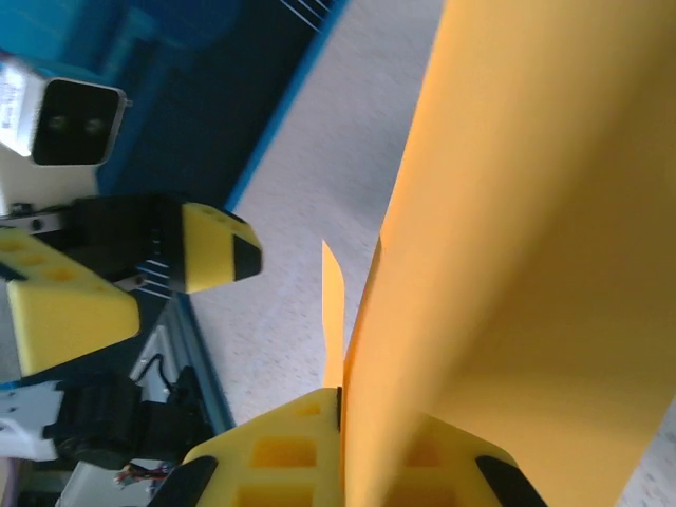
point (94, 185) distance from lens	229 millimetres.
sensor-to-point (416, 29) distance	457 millimetres.
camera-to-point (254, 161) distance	718 millimetres.
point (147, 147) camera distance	657 millimetres.
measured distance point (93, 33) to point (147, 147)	166 millimetres.
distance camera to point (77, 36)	566 millimetres.
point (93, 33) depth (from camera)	572 millimetres.
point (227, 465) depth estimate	61 millimetres.
